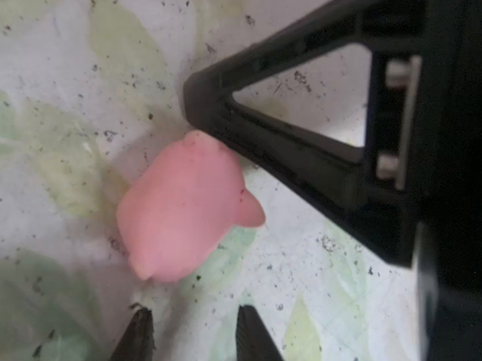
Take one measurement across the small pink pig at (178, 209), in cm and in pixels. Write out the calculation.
Physical size: about 4.8 cm
Opposite edges: (124, 246), (241, 167)
Apparent size = sqrt((241 - 124)^2 + (246 - 167)^2) = 141 px
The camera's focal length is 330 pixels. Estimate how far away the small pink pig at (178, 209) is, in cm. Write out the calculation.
Depth = focal length * physical size / apparent size = 330 * 4.8 / 141 = 11.2 cm
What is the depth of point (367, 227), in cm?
8.3
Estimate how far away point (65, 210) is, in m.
0.096
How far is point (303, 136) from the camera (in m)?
0.108
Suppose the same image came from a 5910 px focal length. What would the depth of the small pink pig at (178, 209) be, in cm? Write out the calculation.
Depth = focal length * physical size / apparent size = 5910 * 4.8 / 141 = 201.2 cm
